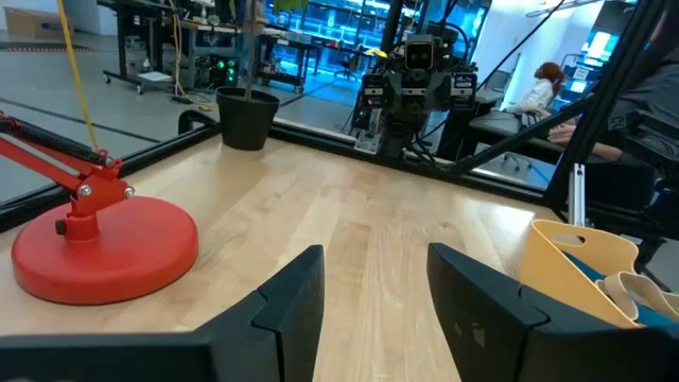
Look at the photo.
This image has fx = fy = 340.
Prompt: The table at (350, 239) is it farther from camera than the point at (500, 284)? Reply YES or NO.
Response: YES

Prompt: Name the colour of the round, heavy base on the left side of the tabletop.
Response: Red

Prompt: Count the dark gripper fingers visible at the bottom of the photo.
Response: Two fingers

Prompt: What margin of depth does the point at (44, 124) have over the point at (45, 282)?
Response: approx. 230cm

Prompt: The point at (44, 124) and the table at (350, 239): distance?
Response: approx. 315cm

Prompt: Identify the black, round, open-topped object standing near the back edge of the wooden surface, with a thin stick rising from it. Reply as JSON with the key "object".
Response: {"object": "plant pot"}

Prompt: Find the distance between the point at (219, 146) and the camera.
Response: approx. 65cm

